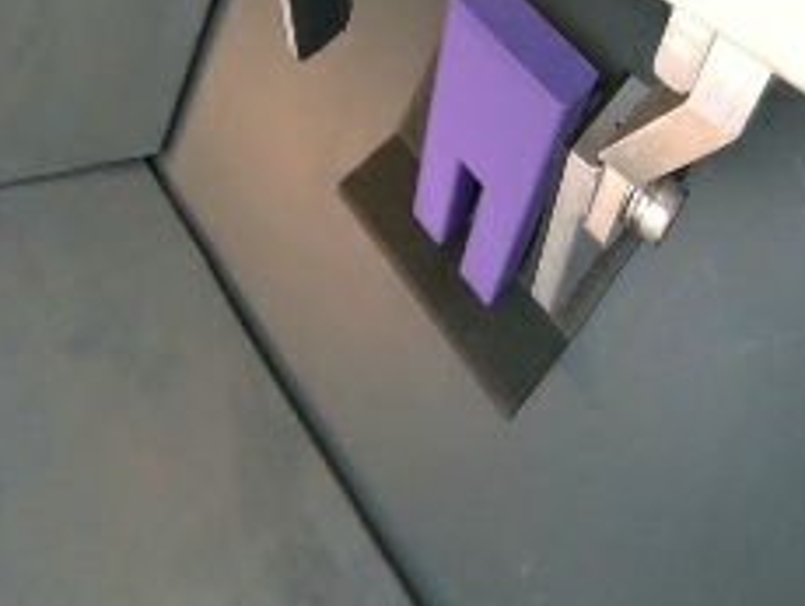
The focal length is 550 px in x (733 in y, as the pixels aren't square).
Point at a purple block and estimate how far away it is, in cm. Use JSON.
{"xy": [509, 89], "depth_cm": 18.6}
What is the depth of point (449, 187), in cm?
23.8
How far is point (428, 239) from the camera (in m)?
0.268
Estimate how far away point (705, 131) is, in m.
0.082
